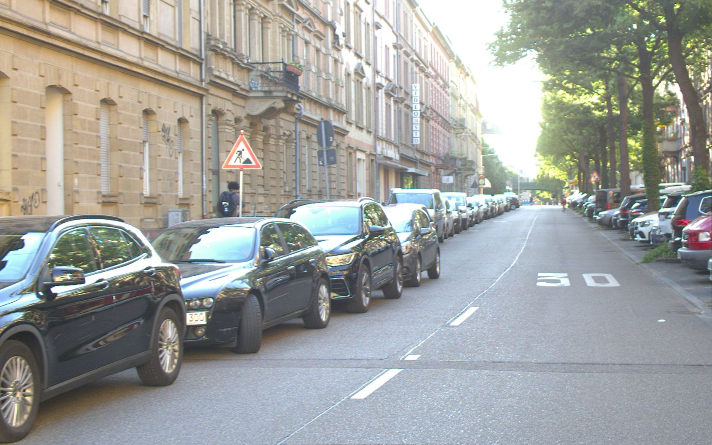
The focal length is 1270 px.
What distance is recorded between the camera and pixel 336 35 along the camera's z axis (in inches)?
2147

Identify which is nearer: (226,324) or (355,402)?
(355,402)

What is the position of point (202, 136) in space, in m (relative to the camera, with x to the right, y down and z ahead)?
(-4.05, -2.16, 33.95)

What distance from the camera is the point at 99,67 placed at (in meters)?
26.5

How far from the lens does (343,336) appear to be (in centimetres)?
1512

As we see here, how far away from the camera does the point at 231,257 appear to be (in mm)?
16200

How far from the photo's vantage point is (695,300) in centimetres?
2010

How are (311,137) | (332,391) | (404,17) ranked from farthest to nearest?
(404,17)
(311,137)
(332,391)

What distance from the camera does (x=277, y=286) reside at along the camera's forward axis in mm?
13976

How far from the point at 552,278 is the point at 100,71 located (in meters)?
10.2

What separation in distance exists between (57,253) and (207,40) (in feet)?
84.1

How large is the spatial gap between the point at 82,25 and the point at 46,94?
2.40 metres

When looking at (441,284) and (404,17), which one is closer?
(441,284)

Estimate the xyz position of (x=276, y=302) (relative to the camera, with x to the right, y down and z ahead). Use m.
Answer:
(-0.85, 0.93, 14.05)

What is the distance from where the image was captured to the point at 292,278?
1476 cm

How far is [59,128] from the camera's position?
84.2ft

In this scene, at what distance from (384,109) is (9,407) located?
60849 mm

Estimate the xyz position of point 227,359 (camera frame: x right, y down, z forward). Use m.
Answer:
(-1.32, 1.46, 13.26)

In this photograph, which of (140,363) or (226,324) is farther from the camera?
(226,324)

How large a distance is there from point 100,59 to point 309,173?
22.7 meters

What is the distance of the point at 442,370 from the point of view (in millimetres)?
12041

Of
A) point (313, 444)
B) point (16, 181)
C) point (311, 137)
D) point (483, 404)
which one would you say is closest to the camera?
point (313, 444)

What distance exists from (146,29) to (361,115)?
32293 mm
